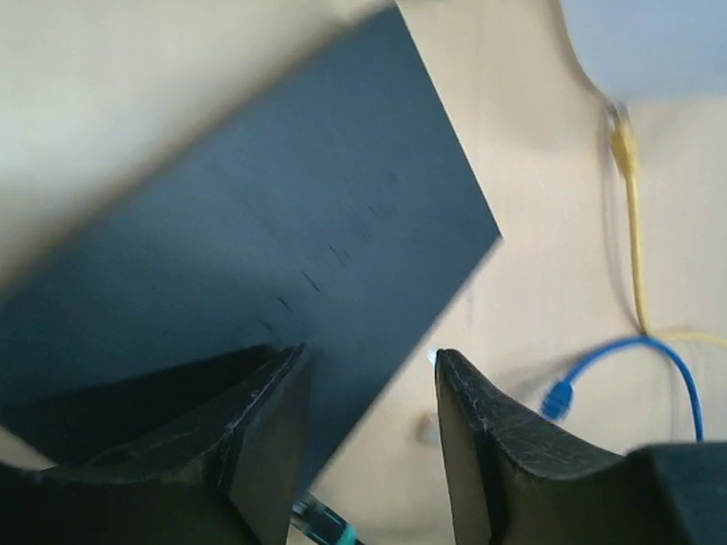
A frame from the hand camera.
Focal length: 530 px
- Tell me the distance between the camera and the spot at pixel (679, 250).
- 40.1cm.
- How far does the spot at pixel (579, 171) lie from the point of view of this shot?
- 29.6cm.
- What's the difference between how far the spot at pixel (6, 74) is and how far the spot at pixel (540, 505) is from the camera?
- 7.9cm.
